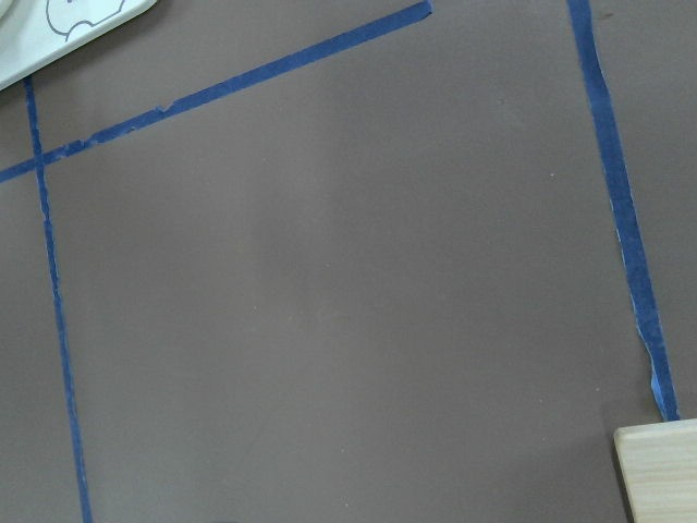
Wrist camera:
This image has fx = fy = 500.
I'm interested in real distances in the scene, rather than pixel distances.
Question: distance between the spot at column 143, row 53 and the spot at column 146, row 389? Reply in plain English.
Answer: That's roughly 0.242 metres.

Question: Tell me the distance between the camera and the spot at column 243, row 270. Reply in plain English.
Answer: Estimated at 0.332 metres.

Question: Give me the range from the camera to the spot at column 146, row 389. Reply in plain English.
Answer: It's roughly 0.361 metres from the lens.

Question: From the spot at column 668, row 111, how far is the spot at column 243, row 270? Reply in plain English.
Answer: That's roughly 0.253 metres.

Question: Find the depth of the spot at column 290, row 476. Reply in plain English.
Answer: 0.318 metres, roughly.

